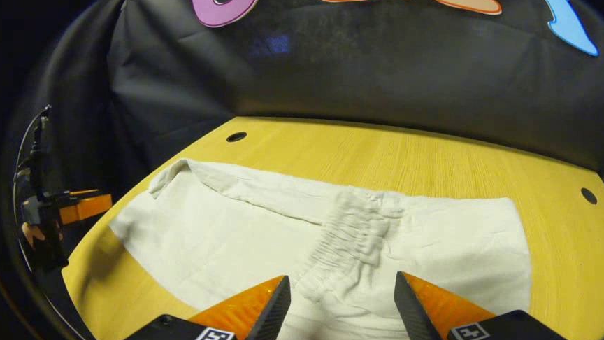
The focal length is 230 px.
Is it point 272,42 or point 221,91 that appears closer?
point 272,42

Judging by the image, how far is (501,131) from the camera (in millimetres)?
345

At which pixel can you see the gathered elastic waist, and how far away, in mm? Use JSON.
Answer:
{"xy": [355, 237], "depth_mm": 214}

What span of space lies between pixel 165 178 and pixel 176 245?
0.661 feet

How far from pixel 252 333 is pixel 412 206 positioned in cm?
25.1

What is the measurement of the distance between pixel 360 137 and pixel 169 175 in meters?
0.434

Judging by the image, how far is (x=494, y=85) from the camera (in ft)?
0.963

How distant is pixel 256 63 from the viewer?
524 mm

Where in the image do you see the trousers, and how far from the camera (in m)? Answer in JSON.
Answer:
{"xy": [226, 237], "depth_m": 0.285}

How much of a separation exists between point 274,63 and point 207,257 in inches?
19.62

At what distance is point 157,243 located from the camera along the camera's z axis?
0.291m

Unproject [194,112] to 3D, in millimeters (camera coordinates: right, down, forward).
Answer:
(-393, -236, 721)

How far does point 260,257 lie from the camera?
0.817 feet

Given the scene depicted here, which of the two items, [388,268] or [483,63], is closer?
[388,268]

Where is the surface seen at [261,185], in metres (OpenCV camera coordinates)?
(-0.070, 0.028, 0.374)

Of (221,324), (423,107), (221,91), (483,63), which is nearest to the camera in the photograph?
(221,324)

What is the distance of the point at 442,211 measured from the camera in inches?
9.10

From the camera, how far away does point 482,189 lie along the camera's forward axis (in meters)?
0.284

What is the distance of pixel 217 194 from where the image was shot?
14.60 inches
